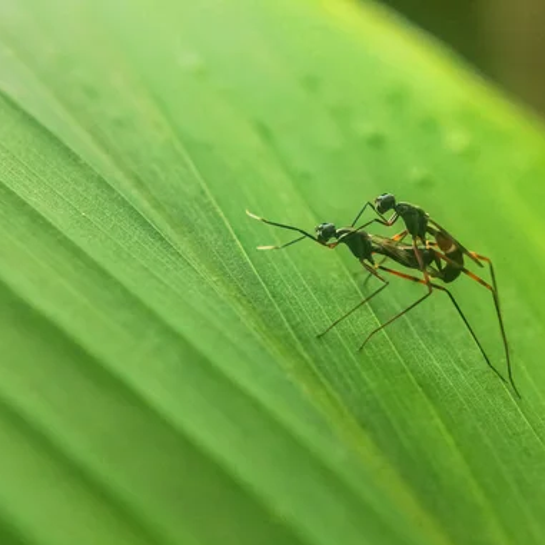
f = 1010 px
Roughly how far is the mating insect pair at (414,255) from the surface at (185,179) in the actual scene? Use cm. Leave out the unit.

1.5

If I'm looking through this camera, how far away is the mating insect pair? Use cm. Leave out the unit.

6.6

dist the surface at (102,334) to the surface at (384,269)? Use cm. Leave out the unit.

1.8

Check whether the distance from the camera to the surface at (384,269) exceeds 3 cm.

yep

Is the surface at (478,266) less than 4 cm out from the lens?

nope

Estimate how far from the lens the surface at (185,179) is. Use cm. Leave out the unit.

6.2

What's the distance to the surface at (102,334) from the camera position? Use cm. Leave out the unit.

5.6

